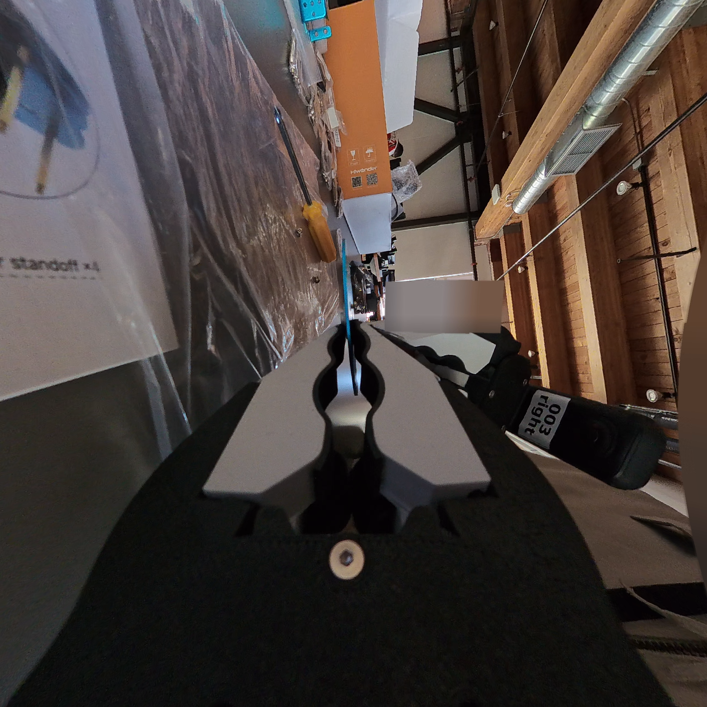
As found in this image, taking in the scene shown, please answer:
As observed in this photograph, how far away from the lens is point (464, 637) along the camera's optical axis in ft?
0.14

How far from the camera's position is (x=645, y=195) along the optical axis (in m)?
2.86

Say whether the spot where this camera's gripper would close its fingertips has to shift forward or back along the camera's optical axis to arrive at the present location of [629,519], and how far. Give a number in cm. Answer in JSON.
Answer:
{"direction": "forward", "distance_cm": 11.1}

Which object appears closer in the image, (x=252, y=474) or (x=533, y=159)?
(x=252, y=474)

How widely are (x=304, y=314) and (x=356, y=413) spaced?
164mm

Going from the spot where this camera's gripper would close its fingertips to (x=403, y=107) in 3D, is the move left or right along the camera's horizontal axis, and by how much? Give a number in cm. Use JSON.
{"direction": "right", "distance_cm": 12.7}

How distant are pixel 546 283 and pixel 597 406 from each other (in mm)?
5365

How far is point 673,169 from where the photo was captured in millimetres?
2341

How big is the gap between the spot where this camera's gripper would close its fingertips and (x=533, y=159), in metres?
5.08

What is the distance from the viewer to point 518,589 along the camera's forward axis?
46 mm

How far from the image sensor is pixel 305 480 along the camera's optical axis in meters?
0.07

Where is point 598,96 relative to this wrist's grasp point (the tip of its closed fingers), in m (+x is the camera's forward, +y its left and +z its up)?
(2.440, -2.139, 2.234)

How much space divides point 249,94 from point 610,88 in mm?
3817

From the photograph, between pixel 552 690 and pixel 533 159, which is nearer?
pixel 552 690

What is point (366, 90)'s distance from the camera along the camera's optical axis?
0.45 m

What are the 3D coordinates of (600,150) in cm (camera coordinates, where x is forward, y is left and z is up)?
(346.4, -287.9, 237.6)

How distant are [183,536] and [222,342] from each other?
0.07 metres

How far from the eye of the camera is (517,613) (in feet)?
0.14

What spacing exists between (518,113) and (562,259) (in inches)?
97.99

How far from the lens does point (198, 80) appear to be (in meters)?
0.11

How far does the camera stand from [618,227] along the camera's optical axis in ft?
10.90

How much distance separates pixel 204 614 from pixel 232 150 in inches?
6.44

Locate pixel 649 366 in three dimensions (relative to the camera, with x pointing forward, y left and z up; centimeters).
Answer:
(307.6, -306.5, -13.9)

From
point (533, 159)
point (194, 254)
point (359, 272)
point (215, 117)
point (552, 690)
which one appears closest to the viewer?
point (552, 690)

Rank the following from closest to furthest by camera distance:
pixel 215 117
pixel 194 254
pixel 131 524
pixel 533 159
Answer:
1. pixel 131 524
2. pixel 194 254
3. pixel 215 117
4. pixel 533 159

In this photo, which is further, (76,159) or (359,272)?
(359,272)

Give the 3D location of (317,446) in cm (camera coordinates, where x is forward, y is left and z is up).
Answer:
(7.4, 0.9, -2.3)
